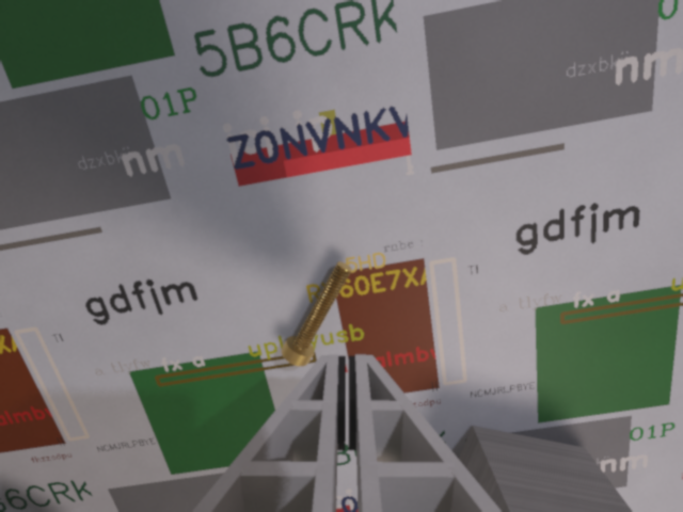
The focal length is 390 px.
pixel <618, 242> distance to camera - 5 inches.
closer to camera (pixel <515, 433> vs the bolt @ <301, 344>) - The bolt @ <301, 344>.
Euclidean distance pixel <609, 433> to the bolt @ <301, 344> - 5 inches.
less depth (pixel <635, 458> vs pixel <268, 176>) - Pixel <268, 176>.
depth to pixel <524, 4> - 5 inches.
camera depth of pixel <609, 433> - 7 inches.
